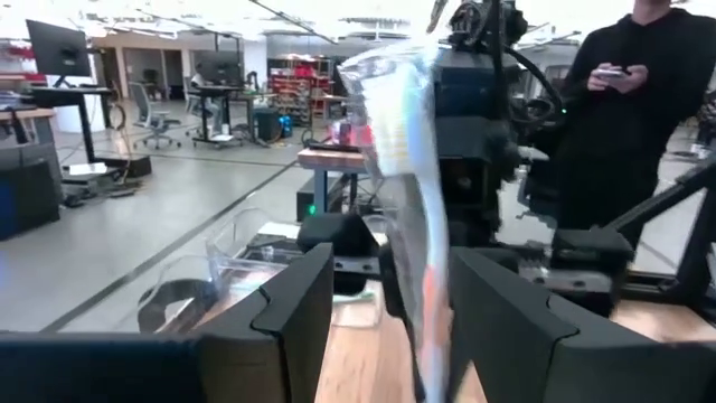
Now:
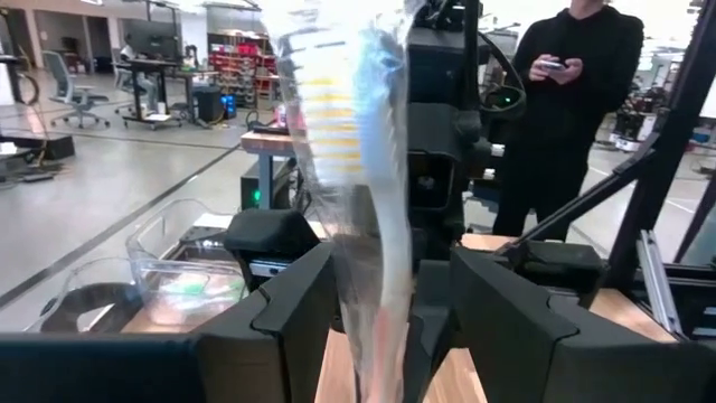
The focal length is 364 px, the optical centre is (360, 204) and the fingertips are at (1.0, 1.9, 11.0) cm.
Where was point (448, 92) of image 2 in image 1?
[483, 106]
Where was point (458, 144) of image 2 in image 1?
[489, 149]
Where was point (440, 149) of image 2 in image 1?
[474, 154]
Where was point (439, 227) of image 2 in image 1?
[477, 221]
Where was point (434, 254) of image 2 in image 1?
[473, 244]
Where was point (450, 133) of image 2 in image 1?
[483, 140]
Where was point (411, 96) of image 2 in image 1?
[437, 113]
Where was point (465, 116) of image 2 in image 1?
[495, 126]
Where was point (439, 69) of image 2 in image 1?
[475, 91]
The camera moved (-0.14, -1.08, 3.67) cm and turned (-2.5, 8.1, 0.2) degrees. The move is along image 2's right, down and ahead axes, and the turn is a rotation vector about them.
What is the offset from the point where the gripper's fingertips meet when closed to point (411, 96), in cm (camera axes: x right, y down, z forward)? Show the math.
Match in image 1: (437, 113)
Lens distortion: too large to triangulate
Depth by eye: about 21.0 cm
Right of the camera = (x - centre x) * depth / focal length = (411 - 360) * 21.0 / 364 = 2.9 cm
Down from the camera = (y - centre y) * depth / focal length = (96 - 204) * 21.0 / 364 = -6.2 cm
Offset = (right, down, depth) - fingertips = (2.9, -6.2, 21.0) - (1.0, 1.9, 11.0) = (1.9, -8.1, 10.0) cm
Would the fingertips close on that exact spot? no
